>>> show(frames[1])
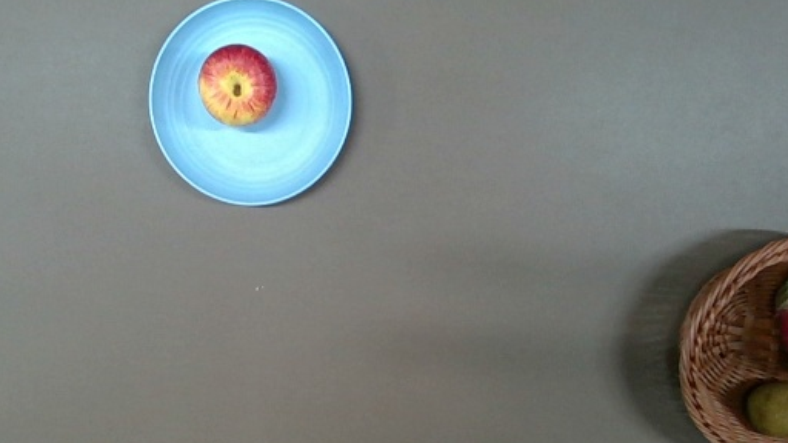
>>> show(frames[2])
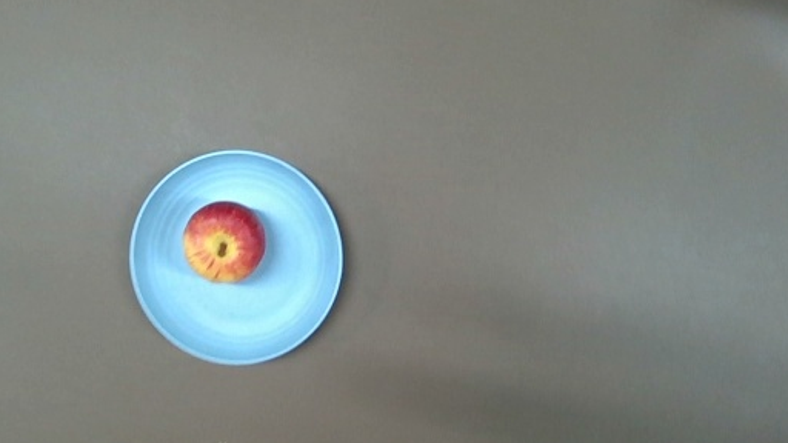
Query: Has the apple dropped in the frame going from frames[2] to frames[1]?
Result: No.
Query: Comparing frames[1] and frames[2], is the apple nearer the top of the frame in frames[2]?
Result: No.
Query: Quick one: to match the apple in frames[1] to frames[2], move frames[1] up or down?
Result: Down.
